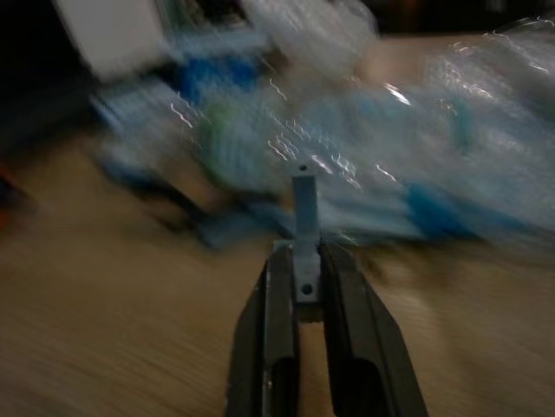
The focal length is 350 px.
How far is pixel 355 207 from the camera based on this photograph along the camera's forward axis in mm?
191

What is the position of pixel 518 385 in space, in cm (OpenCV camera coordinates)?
(9.1, 6.8, 13.2)

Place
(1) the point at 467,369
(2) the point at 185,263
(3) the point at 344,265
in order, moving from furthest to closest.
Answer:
(2) the point at 185,263 → (1) the point at 467,369 → (3) the point at 344,265

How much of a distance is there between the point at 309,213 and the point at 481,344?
99 mm

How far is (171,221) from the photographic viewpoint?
0.783 feet

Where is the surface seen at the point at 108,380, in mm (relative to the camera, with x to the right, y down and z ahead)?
(-76, 79, 158)

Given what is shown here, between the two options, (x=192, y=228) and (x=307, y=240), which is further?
(x=192, y=228)

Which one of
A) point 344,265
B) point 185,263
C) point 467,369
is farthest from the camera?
point 185,263

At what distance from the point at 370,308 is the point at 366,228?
0.115 metres

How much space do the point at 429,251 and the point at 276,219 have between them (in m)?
0.086

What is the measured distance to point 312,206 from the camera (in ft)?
0.373

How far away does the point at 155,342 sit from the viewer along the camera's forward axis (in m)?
0.170

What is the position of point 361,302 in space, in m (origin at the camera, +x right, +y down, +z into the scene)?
(0.019, 0.022, 0.078)

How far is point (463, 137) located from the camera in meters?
0.187

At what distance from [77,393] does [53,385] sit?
0.015 m

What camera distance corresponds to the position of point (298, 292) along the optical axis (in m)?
0.093

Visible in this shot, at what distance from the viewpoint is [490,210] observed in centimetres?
17.3

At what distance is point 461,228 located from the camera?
0.589 ft

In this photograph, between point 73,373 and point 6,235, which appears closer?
point 73,373

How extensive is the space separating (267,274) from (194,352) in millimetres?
96

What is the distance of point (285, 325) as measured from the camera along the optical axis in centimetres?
7.3

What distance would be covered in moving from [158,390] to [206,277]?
0.063m

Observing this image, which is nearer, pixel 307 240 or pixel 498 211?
pixel 307 240
